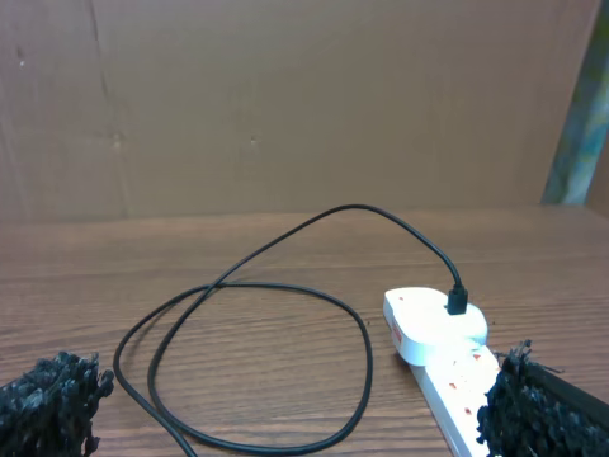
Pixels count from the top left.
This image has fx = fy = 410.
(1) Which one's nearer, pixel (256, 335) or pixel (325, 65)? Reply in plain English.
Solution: Closer: pixel (256, 335)
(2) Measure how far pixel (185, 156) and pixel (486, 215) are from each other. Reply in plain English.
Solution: Around 18.3 inches.
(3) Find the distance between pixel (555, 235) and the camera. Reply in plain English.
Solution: 22.8 inches from the camera.
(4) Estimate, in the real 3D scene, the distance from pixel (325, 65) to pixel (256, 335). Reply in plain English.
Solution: Looks like 14.8 inches.
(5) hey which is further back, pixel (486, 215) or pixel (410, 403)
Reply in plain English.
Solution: Pixel (486, 215) is farther.
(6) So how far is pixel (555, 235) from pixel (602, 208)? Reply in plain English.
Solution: Looks like 5.7 inches.
